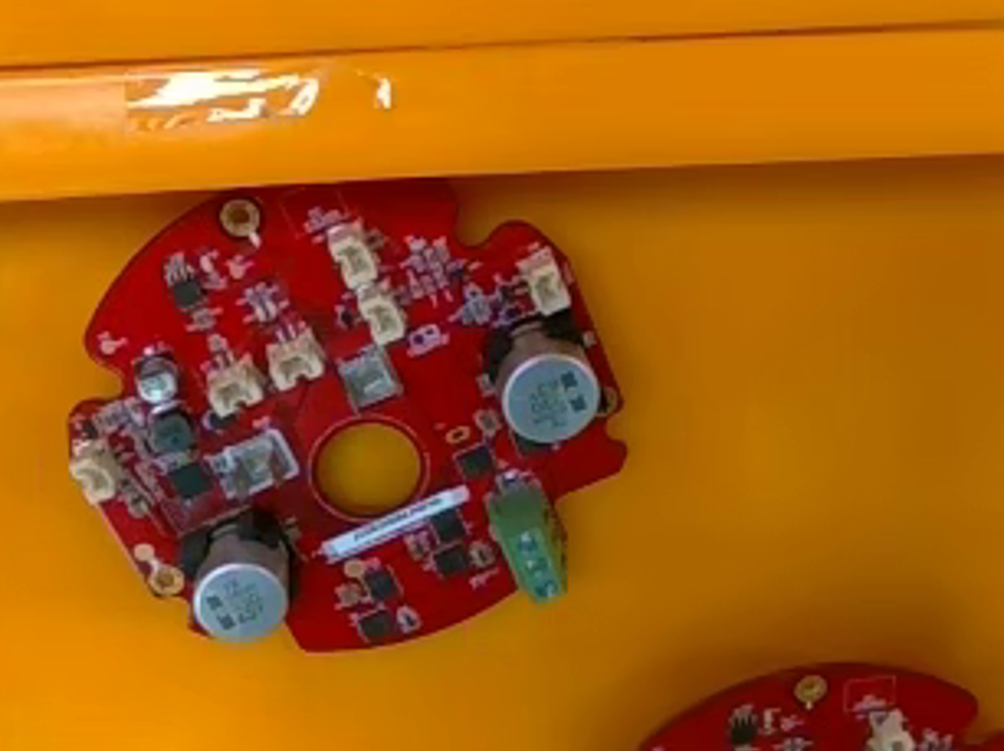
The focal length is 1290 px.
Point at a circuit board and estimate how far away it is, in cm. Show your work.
Pixel: (234, 359)
Opposite edges: (68, 431), (619, 402)
Span in pixels = √((619 - 68)² + (431 - 402)²) = 552 px
True span ≈ 9.4 cm
Depth = focal length · true span / span in pixels = 1290 · 9.4 / 552 = 22.0 cm
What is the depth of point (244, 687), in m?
0.25
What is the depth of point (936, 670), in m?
0.26
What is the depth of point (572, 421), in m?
0.21
